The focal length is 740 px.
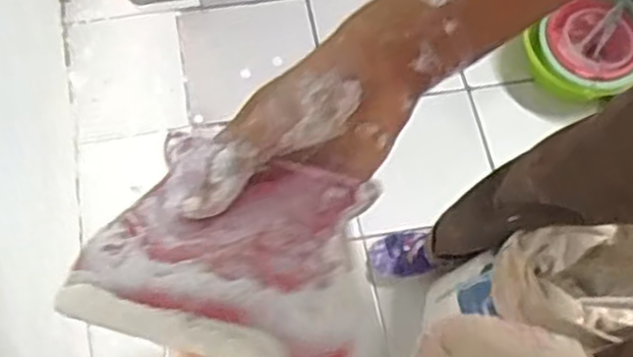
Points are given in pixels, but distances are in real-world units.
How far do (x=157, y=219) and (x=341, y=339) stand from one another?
9.9 cm

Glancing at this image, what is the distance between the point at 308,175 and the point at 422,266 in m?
1.06

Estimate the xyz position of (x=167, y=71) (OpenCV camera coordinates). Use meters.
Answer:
(-0.317, -0.228, 1.564)

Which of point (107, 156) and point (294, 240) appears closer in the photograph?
point (294, 240)

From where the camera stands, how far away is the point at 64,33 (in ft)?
5.09

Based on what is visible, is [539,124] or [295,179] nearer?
[295,179]

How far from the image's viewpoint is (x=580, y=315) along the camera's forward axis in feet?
3.27

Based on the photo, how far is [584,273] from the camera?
1173mm

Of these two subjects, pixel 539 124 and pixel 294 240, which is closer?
pixel 294 240

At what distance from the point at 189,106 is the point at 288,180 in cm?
124.0

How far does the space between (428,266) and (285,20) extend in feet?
2.15

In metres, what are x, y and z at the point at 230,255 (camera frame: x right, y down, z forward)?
(-0.038, 0.034, 0.323)

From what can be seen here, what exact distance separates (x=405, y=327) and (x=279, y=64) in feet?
2.11

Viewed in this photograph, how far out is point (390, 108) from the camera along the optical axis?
0.37 meters

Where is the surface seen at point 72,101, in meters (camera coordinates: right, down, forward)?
(-0.502, -0.157, 1.508)

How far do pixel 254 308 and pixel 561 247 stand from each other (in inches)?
32.01

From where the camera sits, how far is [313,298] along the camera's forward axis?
1.020 feet

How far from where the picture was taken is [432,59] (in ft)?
1.22

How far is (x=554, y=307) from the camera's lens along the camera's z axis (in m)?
0.99

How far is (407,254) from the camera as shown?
137.9 centimetres

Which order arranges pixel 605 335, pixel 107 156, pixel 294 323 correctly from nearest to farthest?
pixel 294 323 → pixel 605 335 → pixel 107 156

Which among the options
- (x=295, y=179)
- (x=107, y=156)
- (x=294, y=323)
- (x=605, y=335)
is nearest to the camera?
(x=294, y=323)

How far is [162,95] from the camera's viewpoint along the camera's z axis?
1544 mm
